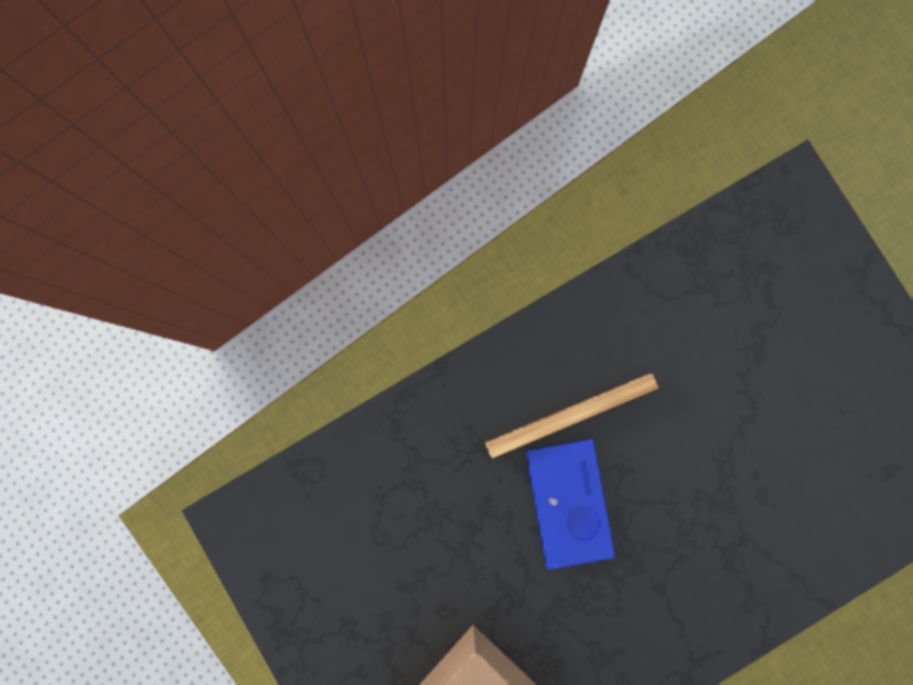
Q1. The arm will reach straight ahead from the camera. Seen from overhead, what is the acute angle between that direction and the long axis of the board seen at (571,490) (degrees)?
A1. 11

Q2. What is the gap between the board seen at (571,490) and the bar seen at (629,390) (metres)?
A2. 0.007

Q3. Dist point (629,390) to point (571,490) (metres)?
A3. 0.102

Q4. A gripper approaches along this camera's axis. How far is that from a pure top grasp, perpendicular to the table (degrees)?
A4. 5

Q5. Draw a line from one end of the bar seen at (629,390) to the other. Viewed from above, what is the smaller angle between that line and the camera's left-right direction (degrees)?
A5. 23

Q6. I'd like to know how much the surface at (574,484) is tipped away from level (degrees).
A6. 1

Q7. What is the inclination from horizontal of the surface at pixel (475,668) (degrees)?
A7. 0

